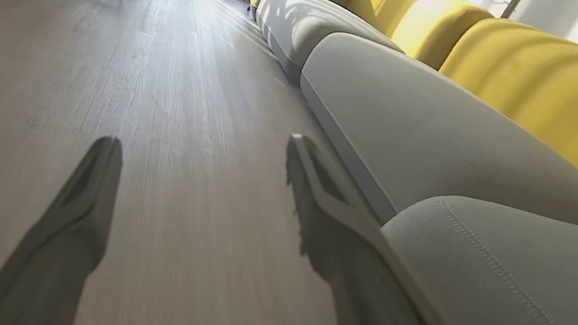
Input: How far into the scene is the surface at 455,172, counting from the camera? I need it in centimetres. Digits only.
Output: 97.9
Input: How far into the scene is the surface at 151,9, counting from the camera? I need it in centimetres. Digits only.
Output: 204.0
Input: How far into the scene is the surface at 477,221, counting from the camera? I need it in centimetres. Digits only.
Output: 66.0
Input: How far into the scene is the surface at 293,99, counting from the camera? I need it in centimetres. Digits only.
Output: 178.3
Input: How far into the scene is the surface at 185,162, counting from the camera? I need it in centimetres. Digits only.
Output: 103.1
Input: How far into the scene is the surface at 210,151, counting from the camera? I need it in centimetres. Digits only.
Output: 112.8
